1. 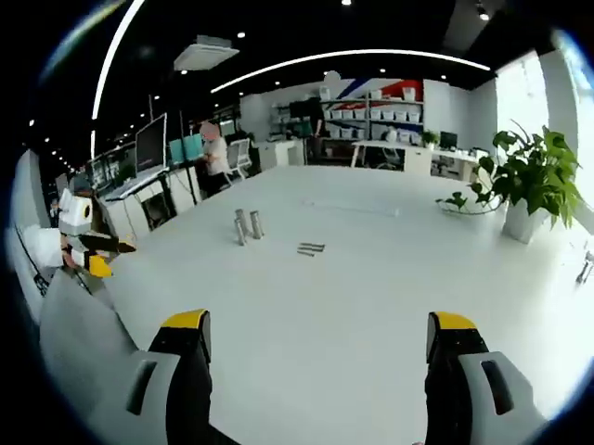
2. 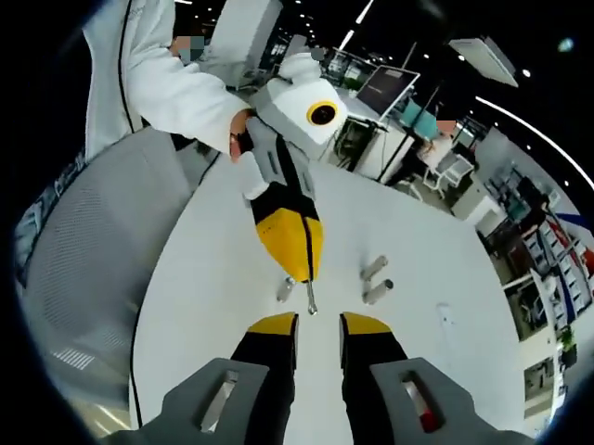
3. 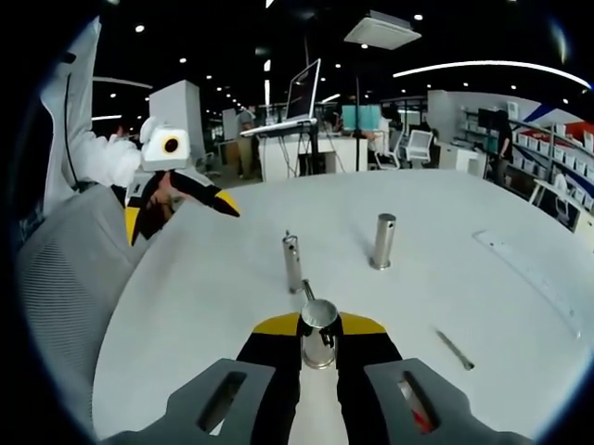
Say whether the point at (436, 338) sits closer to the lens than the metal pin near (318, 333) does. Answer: No.
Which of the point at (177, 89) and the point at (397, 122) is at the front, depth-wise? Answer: Looking at the point at (177, 89) and the point at (397, 122), what sits nearer the lens is the point at (177, 89).
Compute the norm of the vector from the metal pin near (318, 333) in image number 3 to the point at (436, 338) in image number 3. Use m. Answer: The distance of the metal pin near (318, 333) in image number 3 from the point at (436, 338) in image number 3 is about 0.122 m.
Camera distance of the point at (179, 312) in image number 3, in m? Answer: The range from the camera to the point at (179, 312) in image number 3 is 0.164 m.
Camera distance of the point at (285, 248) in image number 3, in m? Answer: The photo places the point at (285, 248) in image number 3 at a depth of 0.169 m.
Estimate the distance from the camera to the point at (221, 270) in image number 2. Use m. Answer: Measured from the camera, the point at (221, 270) in image number 2 is 0.275 m away.
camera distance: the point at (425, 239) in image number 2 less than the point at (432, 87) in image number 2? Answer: Yes.
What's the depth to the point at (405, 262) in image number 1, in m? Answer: The point at (405, 262) in image number 1 appears at a camera distance of 0.312 m.
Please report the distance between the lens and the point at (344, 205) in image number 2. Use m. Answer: The camera sees the point at (344, 205) in image number 2 at a depth of 0.489 m.
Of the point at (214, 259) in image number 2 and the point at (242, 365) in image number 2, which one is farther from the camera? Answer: Between the point at (242, 365) in image number 2 and the point at (214, 259) in image number 2, the object deeper in the scene is the point at (214, 259) in image number 2.
